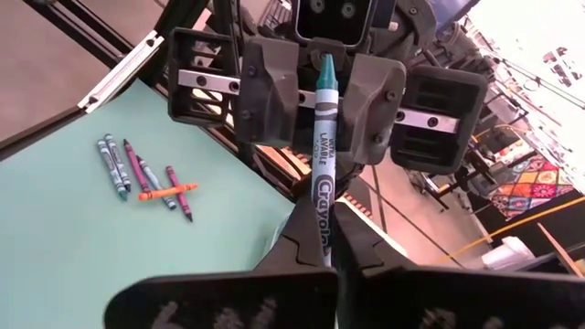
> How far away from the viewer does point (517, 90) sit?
390.3 cm or so.
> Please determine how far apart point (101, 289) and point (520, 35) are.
About 495.2 cm, straight-line.
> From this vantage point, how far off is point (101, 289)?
Roughly 29.3 cm from the viewpoint.
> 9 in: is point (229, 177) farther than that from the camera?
yes
